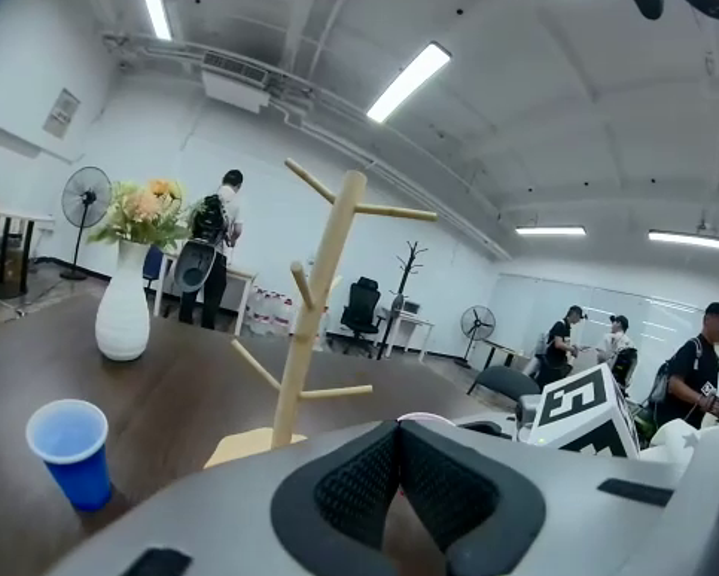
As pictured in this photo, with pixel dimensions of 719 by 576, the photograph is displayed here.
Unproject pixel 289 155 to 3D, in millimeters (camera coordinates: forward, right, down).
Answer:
(2978, -1018, -1873)

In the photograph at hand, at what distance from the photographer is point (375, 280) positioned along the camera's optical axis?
11.959 ft

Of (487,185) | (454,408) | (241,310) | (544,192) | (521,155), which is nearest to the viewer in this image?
(454,408)

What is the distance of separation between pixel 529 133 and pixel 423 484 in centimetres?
357.7

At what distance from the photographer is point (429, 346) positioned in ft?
13.741

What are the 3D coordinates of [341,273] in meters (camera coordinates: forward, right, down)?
(3.433, -0.272, -0.227)

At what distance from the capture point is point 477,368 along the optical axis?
4165 millimetres

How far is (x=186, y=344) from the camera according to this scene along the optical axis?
0.441m

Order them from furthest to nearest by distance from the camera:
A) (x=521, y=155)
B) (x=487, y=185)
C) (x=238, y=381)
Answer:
(x=487, y=185)
(x=521, y=155)
(x=238, y=381)

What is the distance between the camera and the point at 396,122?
307.2 centimetres

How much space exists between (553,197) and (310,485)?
453.6cm

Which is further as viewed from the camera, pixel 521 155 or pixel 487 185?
pixel 487 185

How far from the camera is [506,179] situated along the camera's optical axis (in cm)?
330.4

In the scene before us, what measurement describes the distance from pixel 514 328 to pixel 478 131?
3.633 meters

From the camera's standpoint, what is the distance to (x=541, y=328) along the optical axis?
10.995ft

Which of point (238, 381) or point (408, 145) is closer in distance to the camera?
point (238, 381)

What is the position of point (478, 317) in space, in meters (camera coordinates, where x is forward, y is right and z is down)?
(4.375, 2.548, 0.616)

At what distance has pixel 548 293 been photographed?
11.259 ft

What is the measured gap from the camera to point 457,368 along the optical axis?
381.7 centimetres

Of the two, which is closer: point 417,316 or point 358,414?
point 358,414

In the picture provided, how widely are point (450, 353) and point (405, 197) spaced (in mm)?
3263

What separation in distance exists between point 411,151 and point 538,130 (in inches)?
78.20

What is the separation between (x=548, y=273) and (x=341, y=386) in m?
4.878
